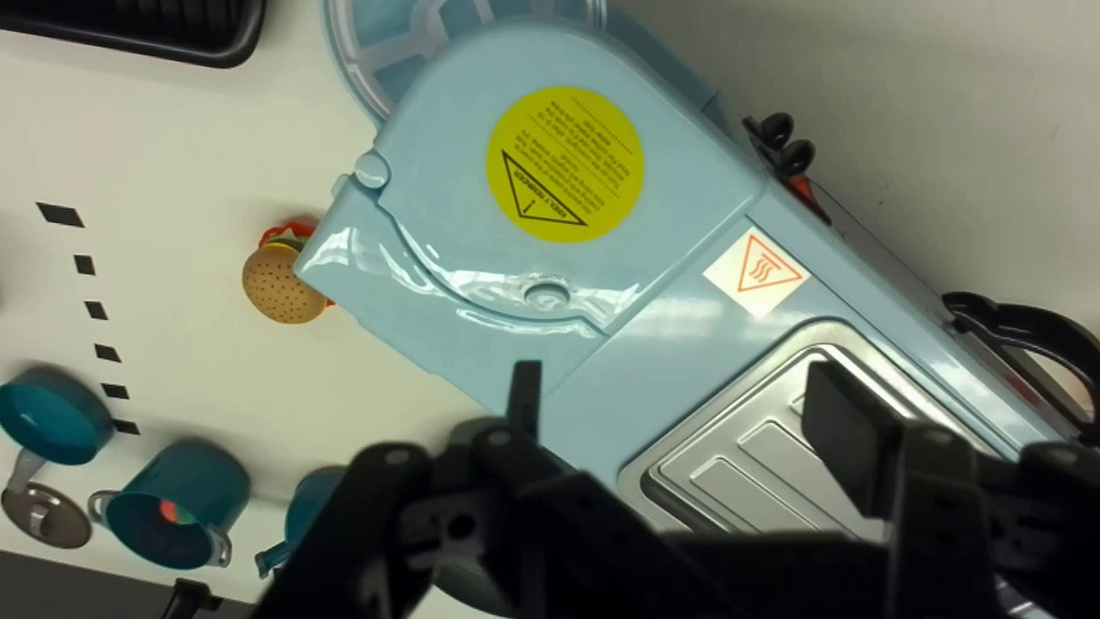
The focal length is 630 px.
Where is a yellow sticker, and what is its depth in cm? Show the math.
Position in the image: (567, 164)
Opposite edges: (487, 165), (643, 165)
Size in the image = 643 - 487 = 156 px
Real size: about 6.5 cm
Depth = focal length * real size / size in the image = 630 * 6.5 / 156 = 26.2 cm
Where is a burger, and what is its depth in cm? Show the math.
Position in the image: (288, 302)
Opposite edges: (271, 228), (294, 323)
Size in the image = sqrt((294 - 271)^2 + (323 - 228)^2) = 98 px
Real size: about 8.2 cm
Depth = focal length * real size / size in the image = 630 * 8.2 / 98 = 52.7 cm
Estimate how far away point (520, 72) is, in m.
0.247
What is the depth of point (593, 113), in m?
0.251
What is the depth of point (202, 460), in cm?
67.5
